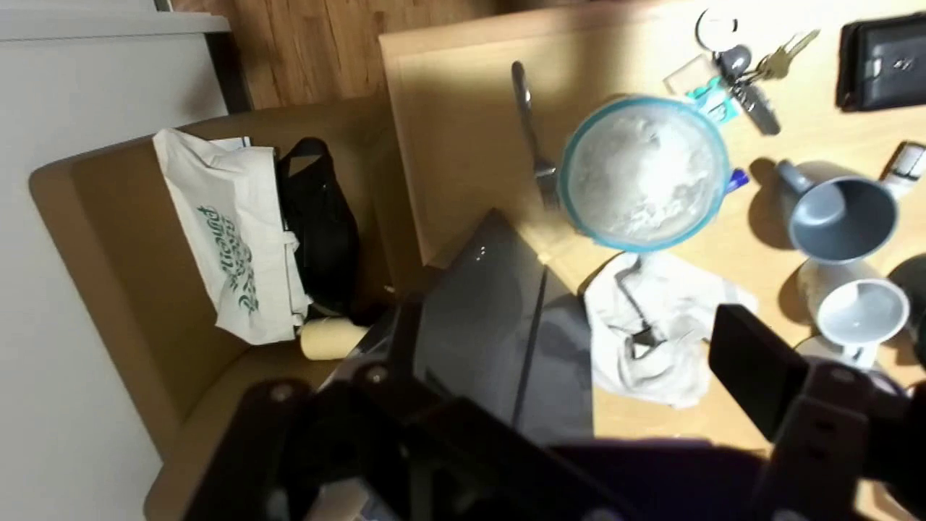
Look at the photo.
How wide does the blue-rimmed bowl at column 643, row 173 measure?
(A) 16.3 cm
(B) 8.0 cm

(A) 16.3 cm

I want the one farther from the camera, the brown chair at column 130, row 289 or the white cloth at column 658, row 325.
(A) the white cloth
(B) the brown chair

(B) the brown chair

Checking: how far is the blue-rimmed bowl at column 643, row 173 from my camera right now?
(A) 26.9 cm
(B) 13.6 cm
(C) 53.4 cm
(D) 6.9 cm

(C) 53.4 cm

